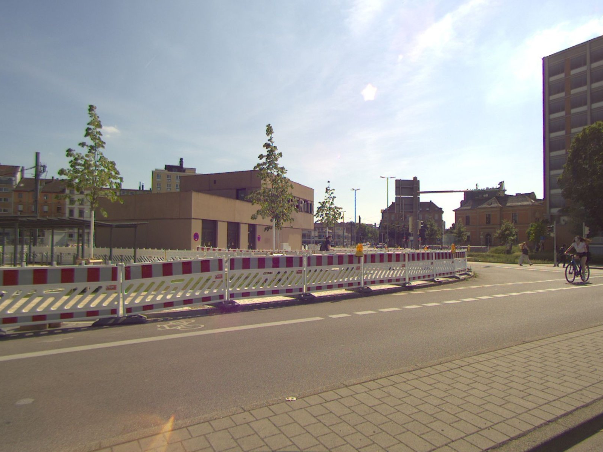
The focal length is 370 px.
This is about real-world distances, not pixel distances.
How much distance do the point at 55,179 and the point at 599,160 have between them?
53482 mm

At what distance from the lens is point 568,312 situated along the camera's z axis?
7506mm

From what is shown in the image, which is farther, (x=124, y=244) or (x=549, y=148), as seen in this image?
(x=549, y=148)

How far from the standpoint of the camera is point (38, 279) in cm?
617

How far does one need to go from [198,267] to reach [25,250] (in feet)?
72.9

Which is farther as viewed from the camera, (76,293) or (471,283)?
(471,283)

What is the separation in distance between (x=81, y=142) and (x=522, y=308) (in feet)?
43.8

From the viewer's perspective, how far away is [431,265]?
13782mm

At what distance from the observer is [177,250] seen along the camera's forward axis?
809 inches

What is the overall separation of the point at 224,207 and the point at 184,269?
2012 cm

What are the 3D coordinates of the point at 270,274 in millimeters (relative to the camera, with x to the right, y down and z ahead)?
(-1194, 1752, 13892)

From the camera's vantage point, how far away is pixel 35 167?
24.0m

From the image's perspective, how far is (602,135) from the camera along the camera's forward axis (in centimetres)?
4469

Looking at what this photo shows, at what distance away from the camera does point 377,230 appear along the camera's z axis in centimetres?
6355

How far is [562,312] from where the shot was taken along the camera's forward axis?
7409 mm

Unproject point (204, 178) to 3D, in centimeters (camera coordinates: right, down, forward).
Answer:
(-909, -429, 3458)

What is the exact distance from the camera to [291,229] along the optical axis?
38.5m

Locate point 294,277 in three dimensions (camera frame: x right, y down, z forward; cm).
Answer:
(-30, 202, 1525)

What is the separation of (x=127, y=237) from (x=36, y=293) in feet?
51.9

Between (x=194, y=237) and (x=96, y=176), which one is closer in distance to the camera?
(x=96, y=176)

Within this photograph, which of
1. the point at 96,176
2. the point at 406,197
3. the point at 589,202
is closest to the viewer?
the point at 96,176

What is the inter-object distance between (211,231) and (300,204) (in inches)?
629

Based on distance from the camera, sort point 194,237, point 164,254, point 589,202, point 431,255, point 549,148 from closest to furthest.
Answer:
point 431,255, point 164,254, point 194,237, point 589,202, point 549,148
